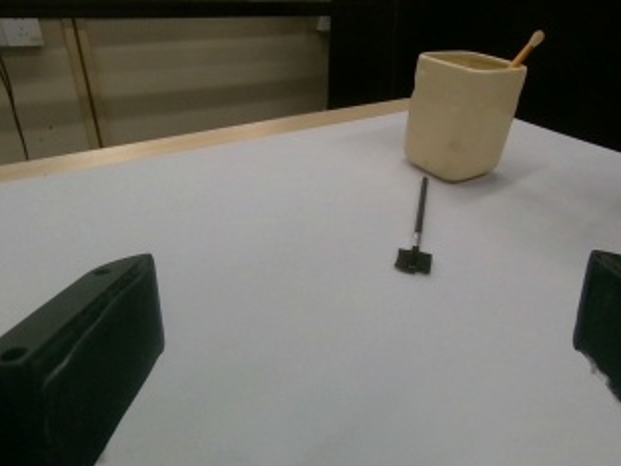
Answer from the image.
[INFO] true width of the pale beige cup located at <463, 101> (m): 0.098
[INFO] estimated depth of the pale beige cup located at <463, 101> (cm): 38.7
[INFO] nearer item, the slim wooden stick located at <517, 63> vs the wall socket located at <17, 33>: slim wooden stick
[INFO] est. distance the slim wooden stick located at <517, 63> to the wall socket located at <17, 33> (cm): 129.9
